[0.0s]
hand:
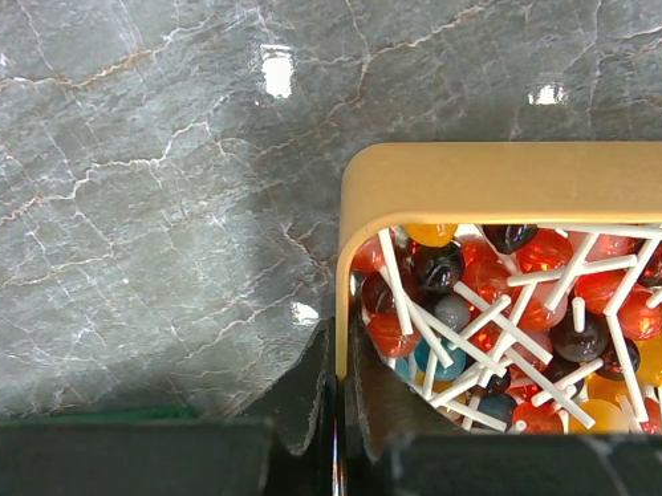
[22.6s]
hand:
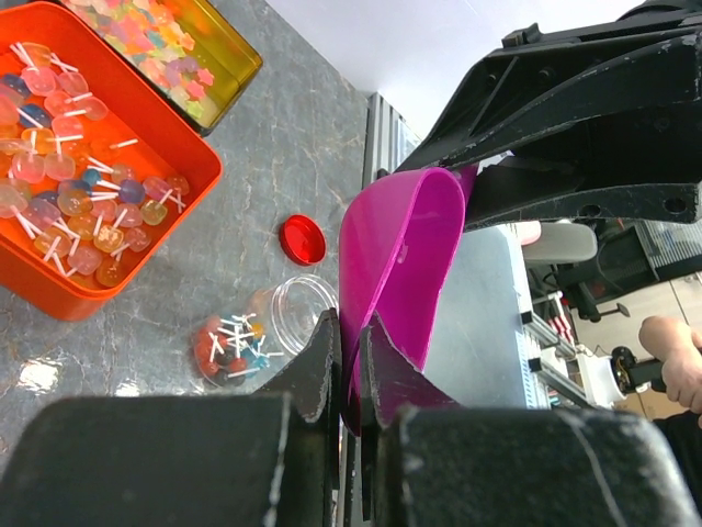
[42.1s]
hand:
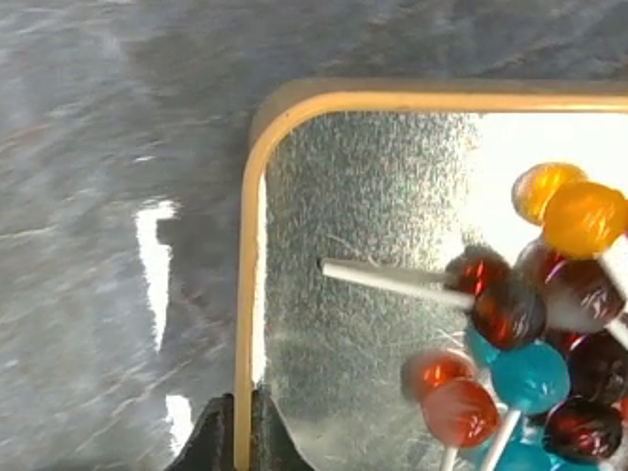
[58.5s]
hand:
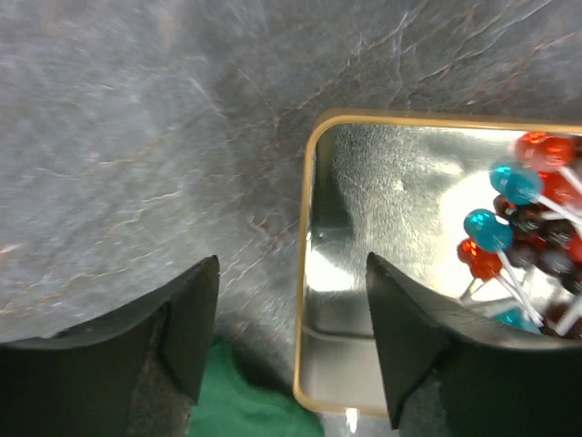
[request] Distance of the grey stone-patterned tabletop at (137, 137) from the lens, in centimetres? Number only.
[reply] 16.0
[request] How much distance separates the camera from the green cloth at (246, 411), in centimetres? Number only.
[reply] 18.3
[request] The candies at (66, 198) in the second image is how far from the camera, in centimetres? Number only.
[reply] 32.8
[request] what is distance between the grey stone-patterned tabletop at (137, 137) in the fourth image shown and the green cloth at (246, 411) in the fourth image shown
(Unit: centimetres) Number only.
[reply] 14.6
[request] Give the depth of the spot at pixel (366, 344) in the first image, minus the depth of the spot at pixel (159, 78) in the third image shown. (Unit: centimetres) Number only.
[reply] -7.2
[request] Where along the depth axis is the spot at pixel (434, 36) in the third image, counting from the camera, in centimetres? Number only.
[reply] 19.6
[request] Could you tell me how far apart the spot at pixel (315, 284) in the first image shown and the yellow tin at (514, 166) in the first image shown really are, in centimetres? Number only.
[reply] 6.4
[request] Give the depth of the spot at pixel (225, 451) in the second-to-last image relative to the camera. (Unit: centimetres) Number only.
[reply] 10.8
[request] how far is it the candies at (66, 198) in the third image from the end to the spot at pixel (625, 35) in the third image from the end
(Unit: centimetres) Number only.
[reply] 37.1
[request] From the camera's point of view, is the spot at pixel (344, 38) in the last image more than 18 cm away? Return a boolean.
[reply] False
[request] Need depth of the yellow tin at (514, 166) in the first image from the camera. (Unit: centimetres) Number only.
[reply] 11.5
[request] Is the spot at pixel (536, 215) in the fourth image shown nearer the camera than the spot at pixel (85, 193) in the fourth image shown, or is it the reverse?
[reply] spot at pixel (536, 215) in the fourth image shown
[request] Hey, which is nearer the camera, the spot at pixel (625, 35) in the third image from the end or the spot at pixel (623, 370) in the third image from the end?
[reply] spot at pixel (625, 35) in the third image from the end
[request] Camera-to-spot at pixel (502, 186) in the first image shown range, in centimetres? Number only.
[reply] 10.5
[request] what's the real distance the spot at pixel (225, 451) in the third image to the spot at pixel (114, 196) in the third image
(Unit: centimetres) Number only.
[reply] 10.2
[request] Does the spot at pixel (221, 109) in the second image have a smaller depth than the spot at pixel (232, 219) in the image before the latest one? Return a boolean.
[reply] False
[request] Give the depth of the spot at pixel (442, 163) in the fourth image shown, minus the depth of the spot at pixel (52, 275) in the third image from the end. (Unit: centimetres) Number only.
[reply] -11.5
